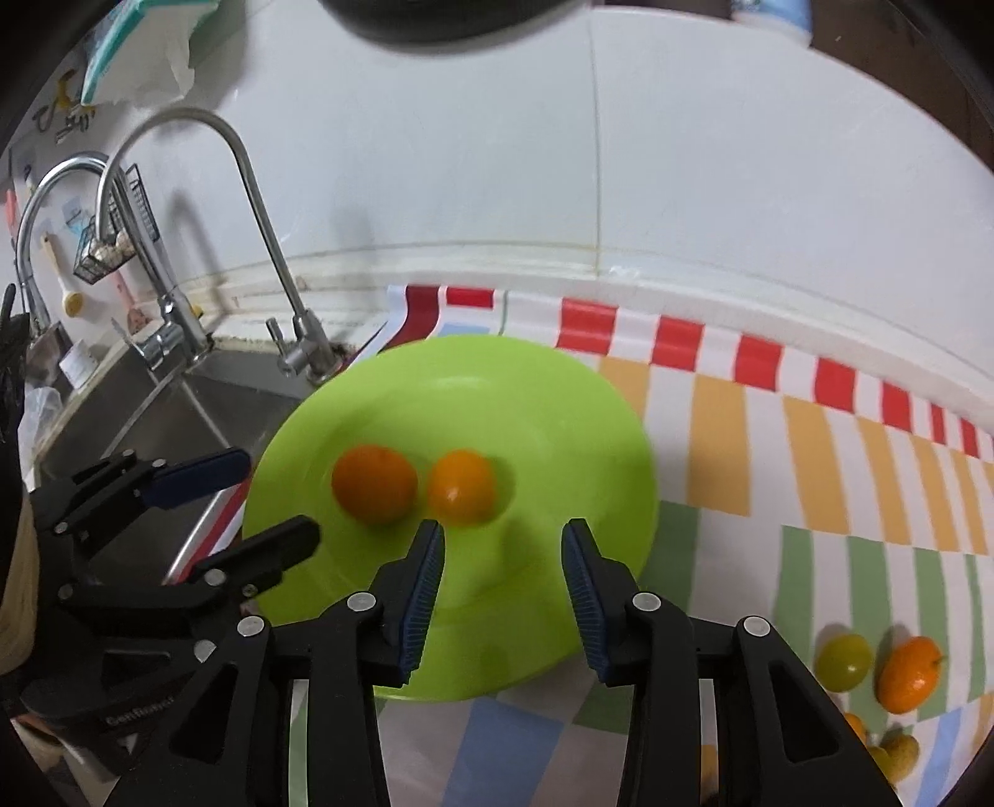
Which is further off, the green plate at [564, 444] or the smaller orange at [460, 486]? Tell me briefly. The farther one is the green plate.
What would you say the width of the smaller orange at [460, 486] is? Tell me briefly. 0.03 m
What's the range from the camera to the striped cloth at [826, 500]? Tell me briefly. The striped cloth at [826, 500] sits about 0.16 m away.
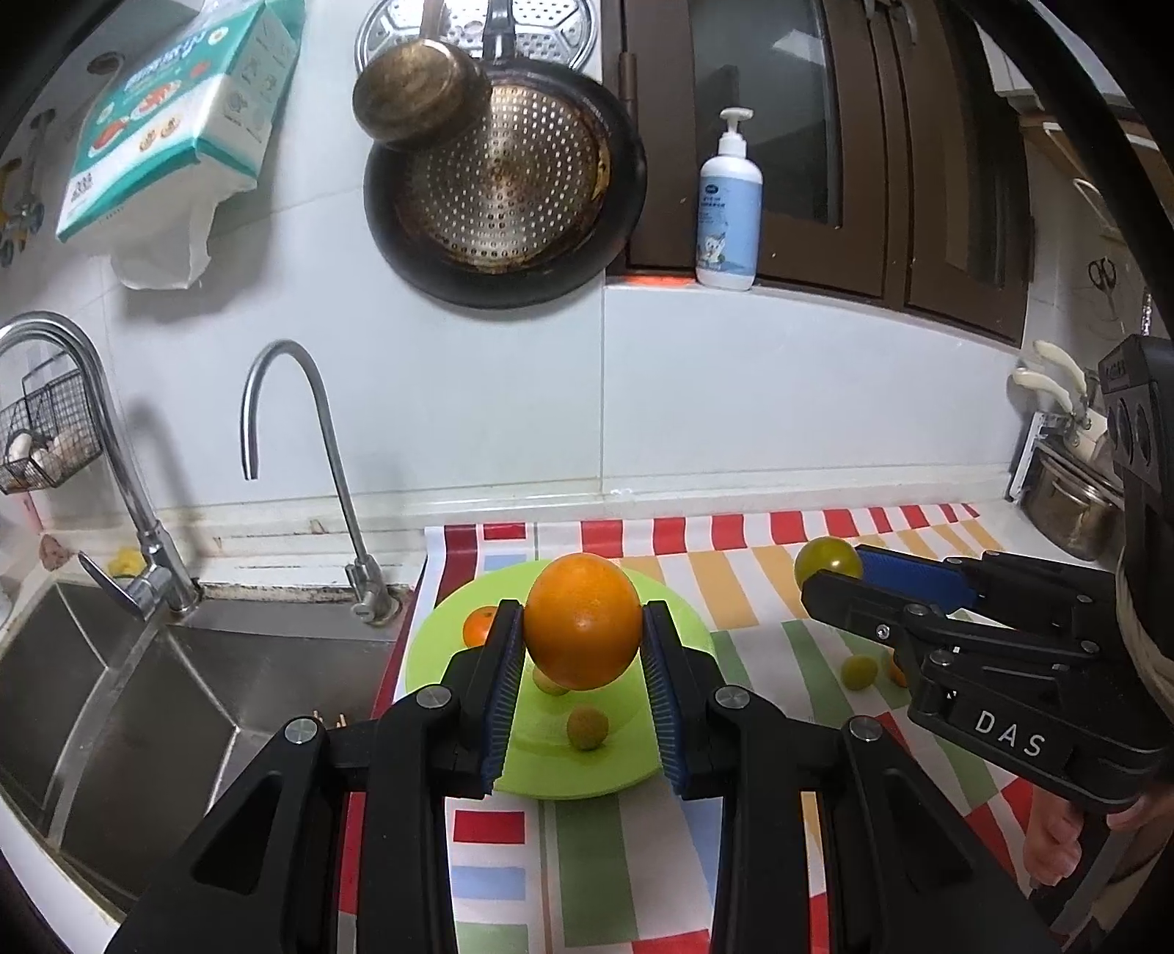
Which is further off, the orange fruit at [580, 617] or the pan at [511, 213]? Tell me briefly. The farther one is the pan.
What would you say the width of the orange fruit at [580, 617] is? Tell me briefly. 0.03 m
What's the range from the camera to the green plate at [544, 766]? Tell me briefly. The green plate at [544, 766] sits about 0.24 m away.
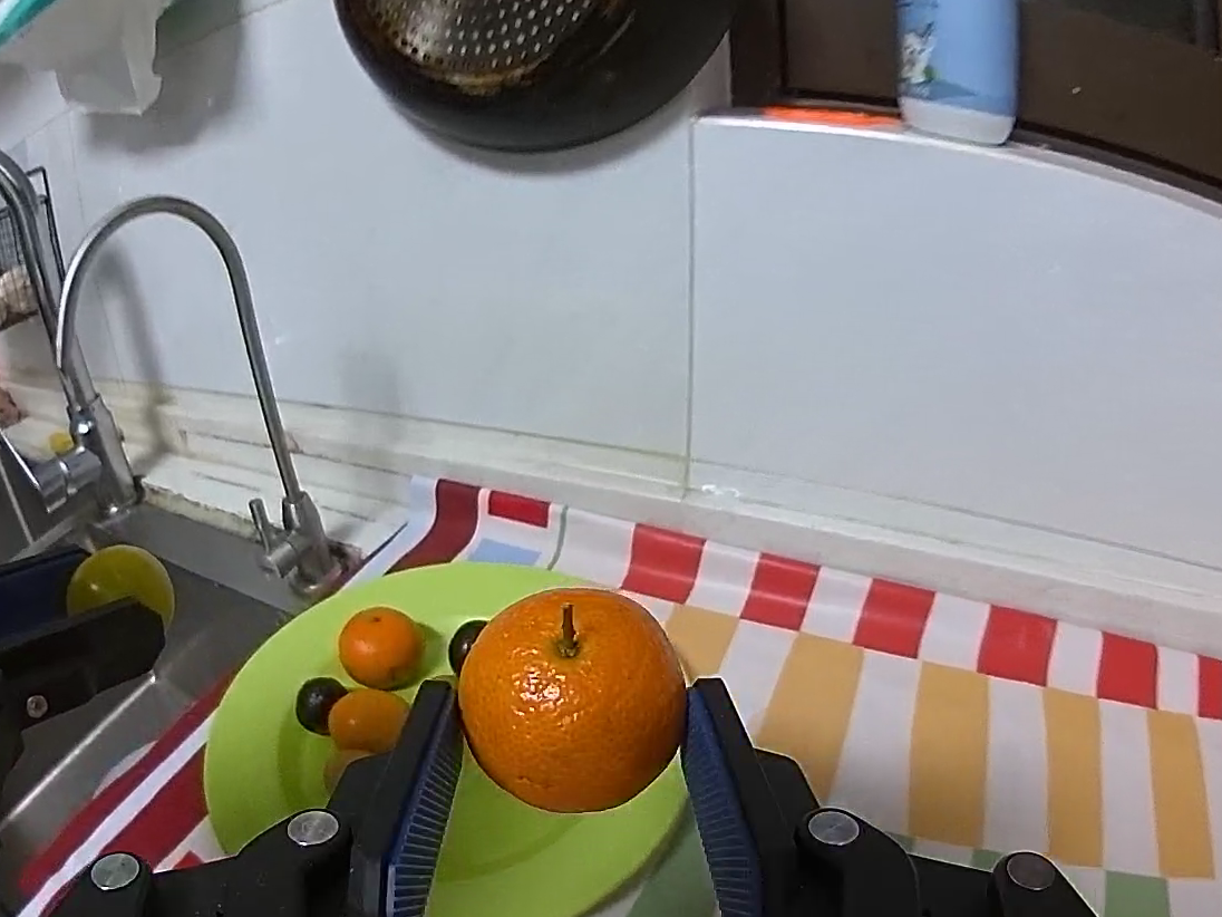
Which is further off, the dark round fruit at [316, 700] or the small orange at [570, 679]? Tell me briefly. The farther one is the dark round fruit.
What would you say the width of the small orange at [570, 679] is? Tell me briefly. 0.04 m
